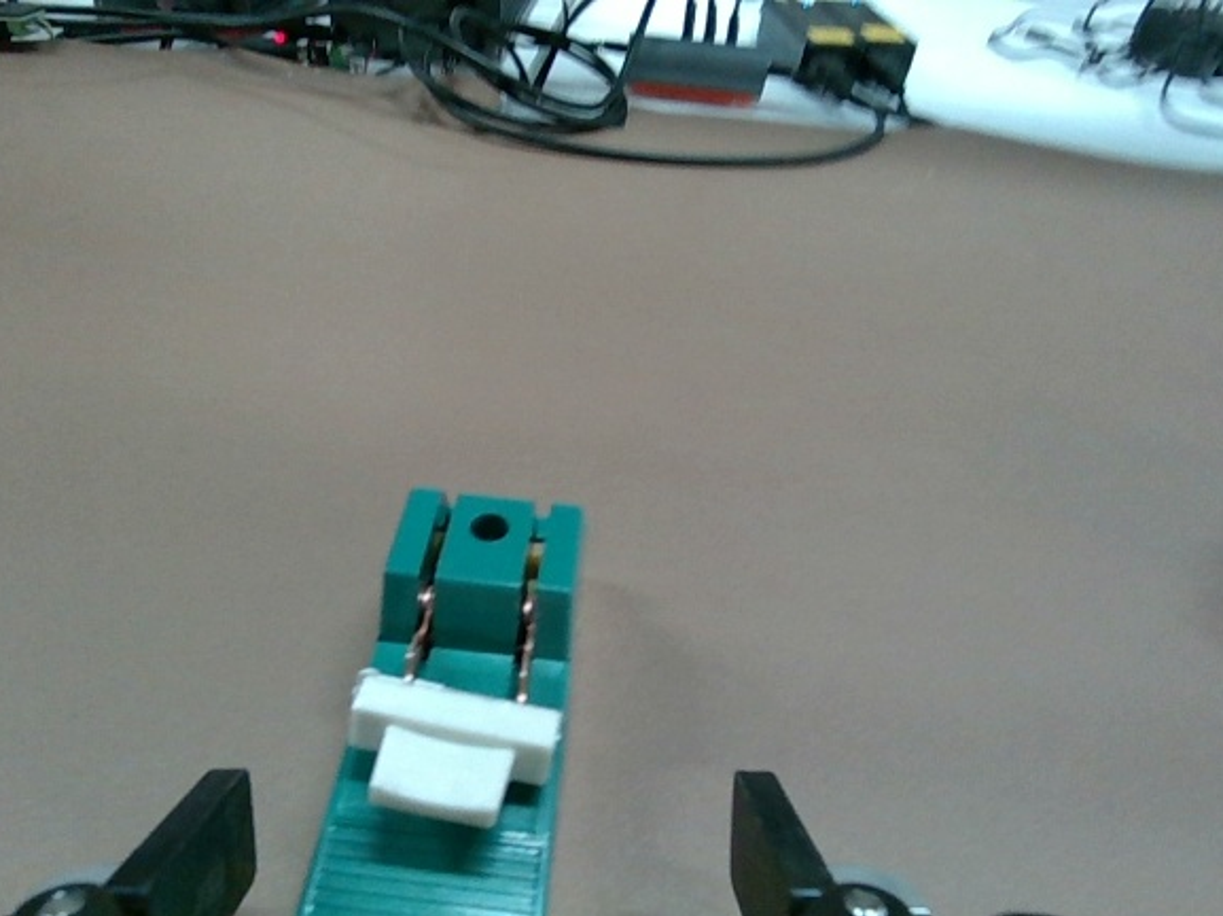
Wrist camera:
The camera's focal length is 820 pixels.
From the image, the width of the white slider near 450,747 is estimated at 23 millimetres.
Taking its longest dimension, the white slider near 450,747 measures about 37 millimetres.
